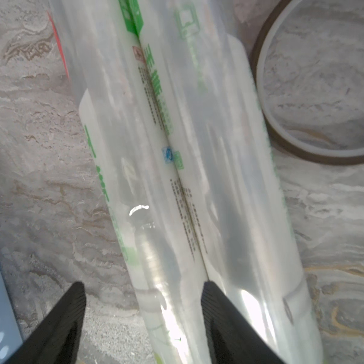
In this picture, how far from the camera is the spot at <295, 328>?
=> 4.2 inches
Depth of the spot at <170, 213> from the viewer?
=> 4.4 inches
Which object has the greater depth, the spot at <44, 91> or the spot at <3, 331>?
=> The spot at <3, 331>
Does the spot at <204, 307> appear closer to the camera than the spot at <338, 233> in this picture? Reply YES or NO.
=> YES
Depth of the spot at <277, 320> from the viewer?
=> 4.2 inches
